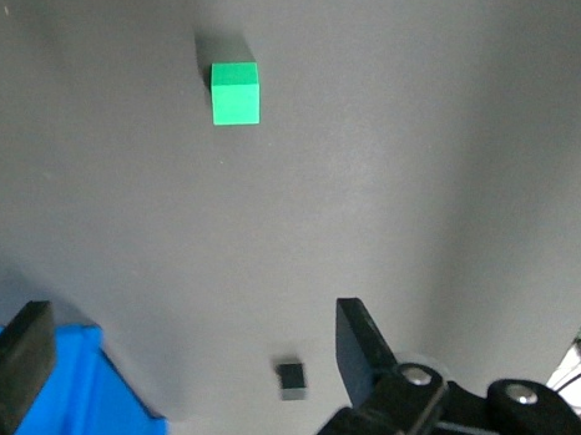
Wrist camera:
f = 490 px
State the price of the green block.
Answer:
I can't tell the price of the green block from a photo.
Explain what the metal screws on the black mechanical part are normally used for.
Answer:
Screws like these are normally used to fasten parts together.
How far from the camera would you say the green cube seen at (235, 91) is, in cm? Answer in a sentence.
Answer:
Its depth is about 35.4 centimetres.
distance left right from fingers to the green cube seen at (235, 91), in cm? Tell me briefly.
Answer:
Approximately 1.6 centimetres to the right.
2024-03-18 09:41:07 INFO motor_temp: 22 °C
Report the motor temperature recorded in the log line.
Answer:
The recorded motor temperature is 22 °C.
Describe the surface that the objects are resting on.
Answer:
The objects are on a plain, smooth grey surface.
